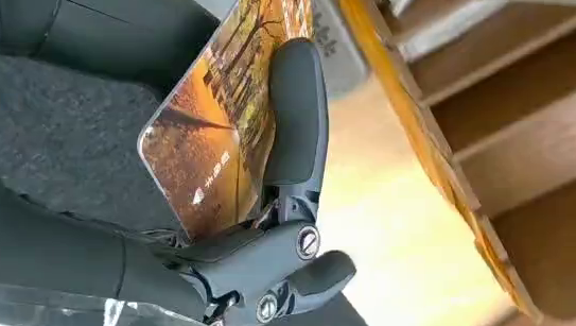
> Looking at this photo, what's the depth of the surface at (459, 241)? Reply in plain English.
Measured from the camera, the surface at (459, 241) is 37.2 centimeters away.
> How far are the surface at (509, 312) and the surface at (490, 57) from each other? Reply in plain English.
A string stretched from the surface at (509, 312) to the surface at (490, 57) would measure 35.1 centimeters.
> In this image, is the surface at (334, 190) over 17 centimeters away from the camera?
yep
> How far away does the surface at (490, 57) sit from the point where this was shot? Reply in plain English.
From the viewpoint of this photo, the surface at (490, 57) is 17.5 centimeters away.
